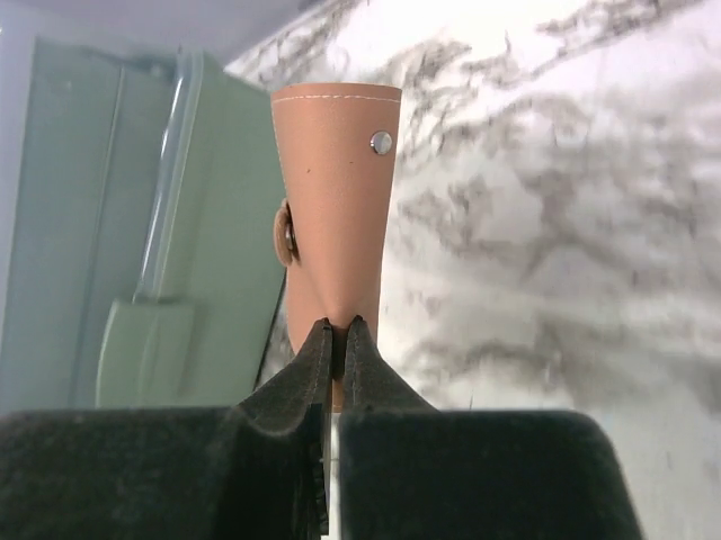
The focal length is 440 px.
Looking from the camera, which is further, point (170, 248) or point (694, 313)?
point (170, 248)

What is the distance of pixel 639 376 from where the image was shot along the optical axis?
171mm

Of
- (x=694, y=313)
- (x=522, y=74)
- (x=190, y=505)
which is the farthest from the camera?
(x=522, y=74)

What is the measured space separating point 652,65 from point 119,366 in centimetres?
34.7

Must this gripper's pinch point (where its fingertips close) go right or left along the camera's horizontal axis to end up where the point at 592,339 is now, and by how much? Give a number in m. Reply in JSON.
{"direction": "right", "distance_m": 0.102}

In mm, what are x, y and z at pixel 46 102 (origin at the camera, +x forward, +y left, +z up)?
(247, 180, 97)

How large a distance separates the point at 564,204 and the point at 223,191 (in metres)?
0.22

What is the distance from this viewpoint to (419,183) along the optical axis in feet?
0.89

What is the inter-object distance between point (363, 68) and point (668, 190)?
0.23 meters

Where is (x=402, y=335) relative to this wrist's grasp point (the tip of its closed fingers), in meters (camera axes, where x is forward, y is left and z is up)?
(0.123, -0.030, -0.019)

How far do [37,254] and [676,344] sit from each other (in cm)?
33.8

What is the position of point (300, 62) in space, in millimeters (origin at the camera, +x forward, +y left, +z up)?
(405, 59, 194)

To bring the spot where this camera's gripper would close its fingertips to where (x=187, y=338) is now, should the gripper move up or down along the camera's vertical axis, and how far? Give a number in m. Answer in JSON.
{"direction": "down", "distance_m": 0.029}

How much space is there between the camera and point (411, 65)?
0.29 meters

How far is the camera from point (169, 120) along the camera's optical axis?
276mm

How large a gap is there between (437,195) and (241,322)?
19.9 centimetres

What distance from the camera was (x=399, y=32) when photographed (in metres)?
0.30

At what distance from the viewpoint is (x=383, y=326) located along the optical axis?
0.29m

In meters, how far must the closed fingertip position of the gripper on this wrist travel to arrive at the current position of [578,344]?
0.11

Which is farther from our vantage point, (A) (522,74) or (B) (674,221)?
(A) (522,74)

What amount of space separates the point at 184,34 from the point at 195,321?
1.257ft

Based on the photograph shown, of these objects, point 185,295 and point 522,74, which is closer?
point 522,74

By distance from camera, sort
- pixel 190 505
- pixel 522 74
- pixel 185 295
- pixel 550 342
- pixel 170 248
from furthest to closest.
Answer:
pixel 185 295, pixel 170 248, pixel 522 74, pixel 550 342, pixel 190 505

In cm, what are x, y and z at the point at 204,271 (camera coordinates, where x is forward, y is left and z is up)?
(32.3, 11.7, 0.1)

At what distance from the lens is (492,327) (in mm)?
224

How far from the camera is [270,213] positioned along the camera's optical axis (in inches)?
13.54

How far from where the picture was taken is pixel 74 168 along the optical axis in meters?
0.26
